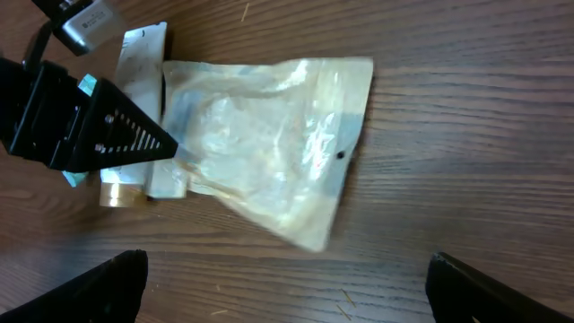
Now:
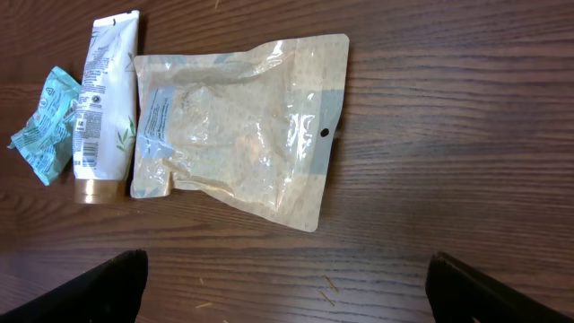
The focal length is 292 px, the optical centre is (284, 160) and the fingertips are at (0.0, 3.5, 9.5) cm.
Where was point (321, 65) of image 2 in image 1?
[343, 88]
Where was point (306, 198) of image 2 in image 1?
[316, 218]
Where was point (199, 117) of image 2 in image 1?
[220, 127]
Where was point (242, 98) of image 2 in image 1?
[263, 112]
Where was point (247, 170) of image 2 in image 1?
[262, 183]
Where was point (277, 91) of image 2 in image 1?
[298, 109]
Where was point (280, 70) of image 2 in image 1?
[303, 89]
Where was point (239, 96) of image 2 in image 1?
[260, 110]
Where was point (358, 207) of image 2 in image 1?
[377, 222]
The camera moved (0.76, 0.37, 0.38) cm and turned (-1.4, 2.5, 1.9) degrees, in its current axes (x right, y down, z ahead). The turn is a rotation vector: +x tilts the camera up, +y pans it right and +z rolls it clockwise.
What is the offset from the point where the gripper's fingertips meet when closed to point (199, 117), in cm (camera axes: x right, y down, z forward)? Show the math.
Match in image 1: (220, 127)
Lens distortion: small
Corrected for the turn = (220, 127) rotated by (1.4, -2.5, -1.9) degrees = (205, 122)
Shift in x = 205 - 199 = 6 px, too small to triangulate
Depth by eye ≈ 28.6 cm
Right of the camera = (x - centre x) × depth / focal length = (199 - 284) × 28.6 / 292 = -8.3 cm
Down from the camera = (y - centre y) × depth / focal length = (117 - 160) × 28.6 / 292 = -4.2 cm
From the fingertips = (right, down, depth) - fingertips = (-8.3, -4.2, 28.6) - (0.0, 3.5, 9.5) = (-8.3, -7.7, 19.1) cm
Between the fingers? no
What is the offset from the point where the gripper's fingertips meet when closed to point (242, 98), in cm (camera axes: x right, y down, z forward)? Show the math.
Match in image 1: (263, 112)
Lens distortion: small
Corrected for the turn = (263, 112) rotated by (1.4, -2.5, -1.9) degrees = (248, 105)
Shift in y = 105 - 98 = 7 px, too small to triangulate
Depth by eye ≈ 27.4 cm
Right of the camera = (x - centre x) × depth / focal length = (242 - 284) × 27.4 / 292 = -3.9 cm
Down from the camera = (y - centre y) × depth / focal length = (98 - 160) × 27.4 / 292 = -5.8 cm
From the fingertips = (right, down, depth) - fingertips = (-3.9, -5.8, 27.4) - (0.0, 3.5, 9.5) = (-3.9, -9.3, 17.9) cm
Between the fingers? no
